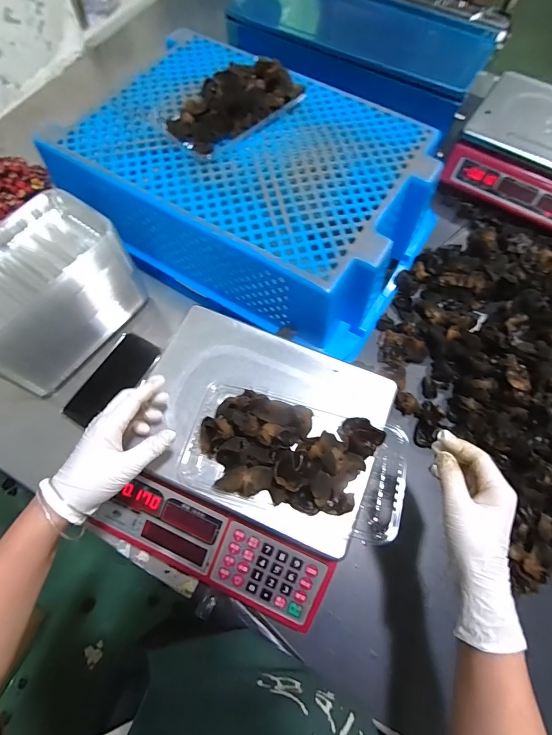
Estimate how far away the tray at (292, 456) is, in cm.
38.9
